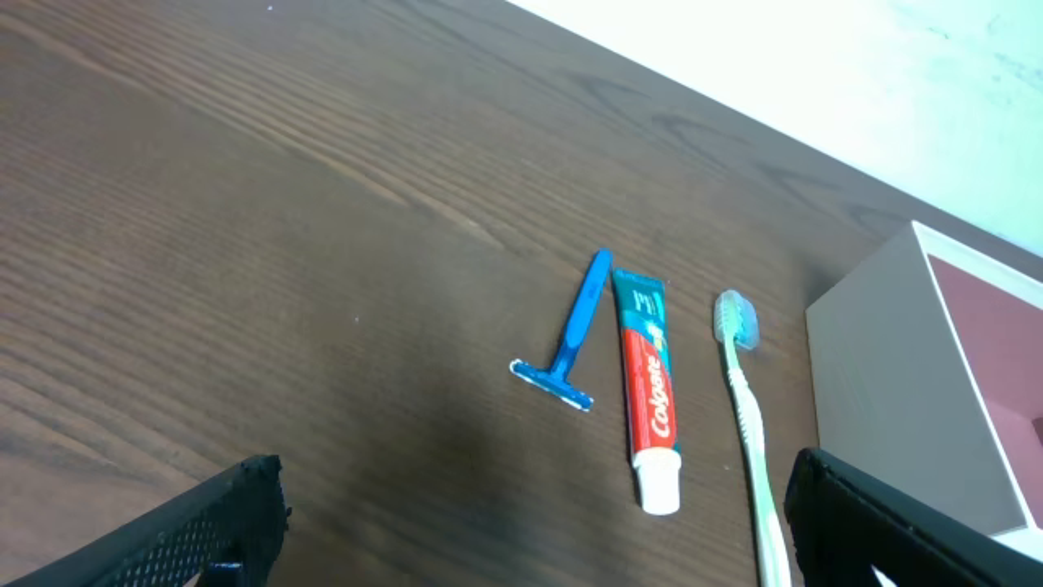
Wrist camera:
Please check if the toothpaste tube's width goes beyond 2 inches. (yes/no)
no
